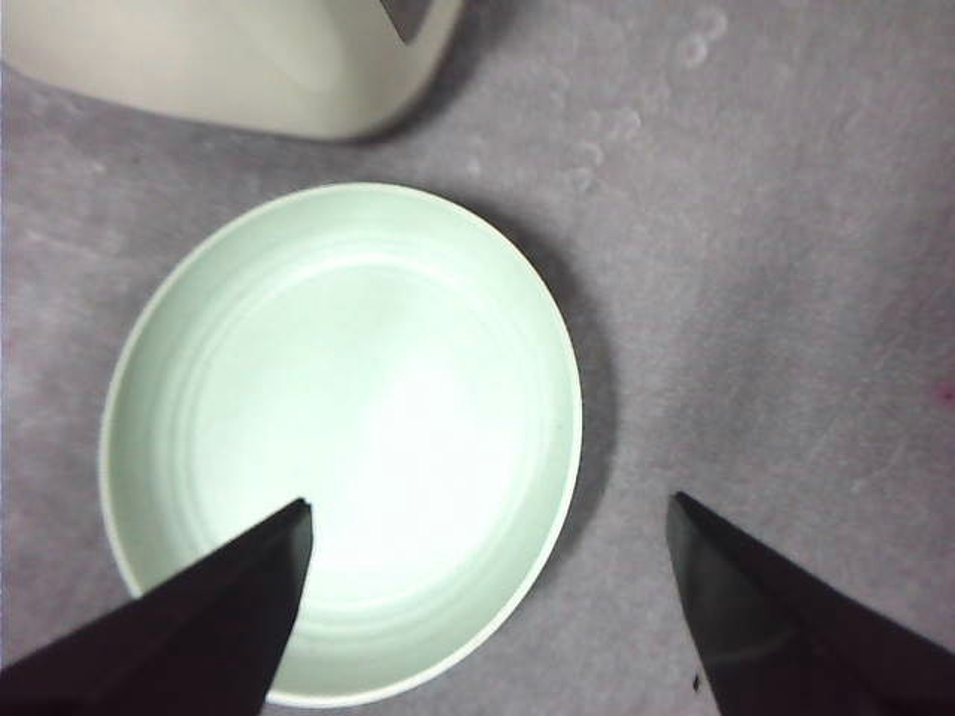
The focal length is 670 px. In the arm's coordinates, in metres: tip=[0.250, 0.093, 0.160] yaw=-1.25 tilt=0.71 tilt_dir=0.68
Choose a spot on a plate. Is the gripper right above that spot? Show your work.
Plate: pixel (196, 343)
Where the gripper would land: (596, 537)
Offset right in the picture ≈ -0.168 m
Offset up in the picture ≈ 0.081 m
Picture right, in the arm's axes = (cos(yaw), sin(yaw)) = (cos(-1.25), sin(-1.25)) = (0.315, -0.949)
Picture up, in the arm's axes = (-sin(yaw), cos(yaw)) = (0.949, 0.315)
Move = offset right × picture right + offset up × picture up = -0.168 × (0.315, -0.949) + 0.081 × (0.949, 0.315) = (0.024, 0.185) m
New position = tip + move = (0.250, 0.093) + (0.024, 0.185) = (0.274, 0.278) m
Length of the move = √(0.024² + 0.185²) = 0.187 m
Lined up (within 0.02 m)? 0.187 ≥ 0.02, so no
